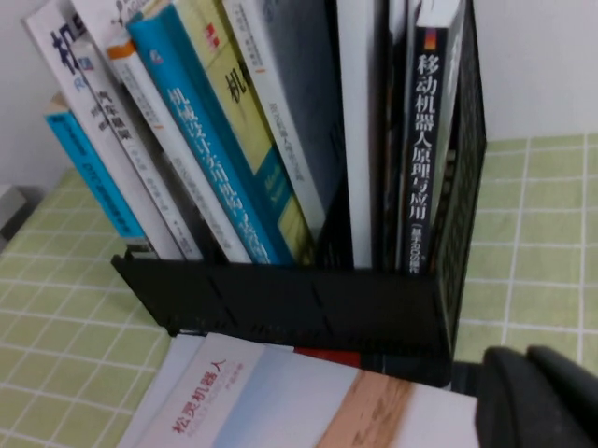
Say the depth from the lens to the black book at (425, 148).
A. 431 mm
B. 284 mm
B

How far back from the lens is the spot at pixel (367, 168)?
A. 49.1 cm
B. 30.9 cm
B

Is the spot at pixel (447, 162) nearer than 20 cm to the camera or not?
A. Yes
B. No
B

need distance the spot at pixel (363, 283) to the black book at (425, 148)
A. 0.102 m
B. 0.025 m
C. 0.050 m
A

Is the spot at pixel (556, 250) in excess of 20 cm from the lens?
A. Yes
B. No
A

